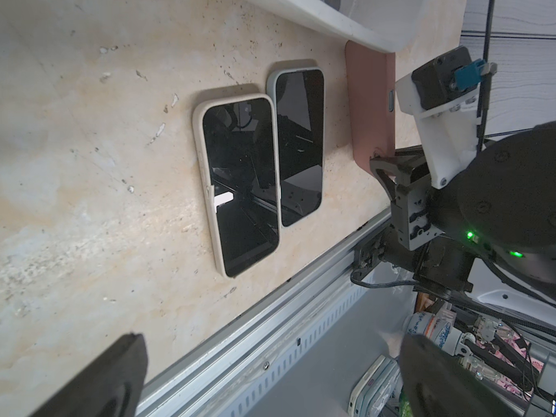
the white-edged phone at 235,123 ahead of fingertips along the gripper's axis - 151 mm
Image vertical correction to aim the jaws at the white-edged phone at 235,123 - Up
the white-edged phone at 235,123 sideways distance from gripper - Left: 22 mm
